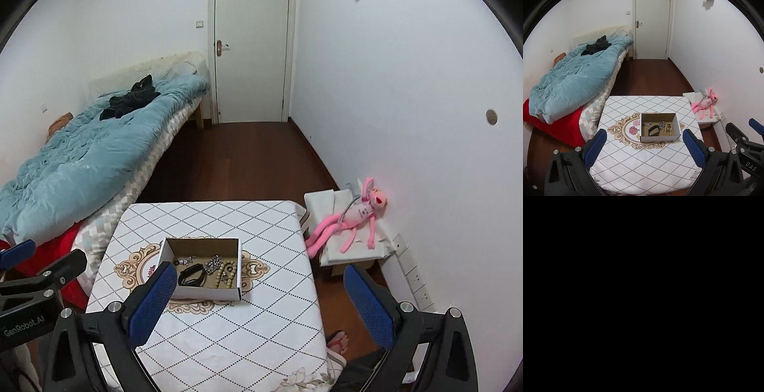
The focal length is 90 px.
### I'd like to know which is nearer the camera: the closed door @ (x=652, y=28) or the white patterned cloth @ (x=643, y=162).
white patterned cloth

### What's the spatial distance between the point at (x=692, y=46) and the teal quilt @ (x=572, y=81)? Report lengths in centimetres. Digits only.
150.3

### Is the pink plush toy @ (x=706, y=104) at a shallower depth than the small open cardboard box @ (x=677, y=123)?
no

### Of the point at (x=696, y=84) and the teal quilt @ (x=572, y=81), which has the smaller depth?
teal quilt @ (x=572, y=81)

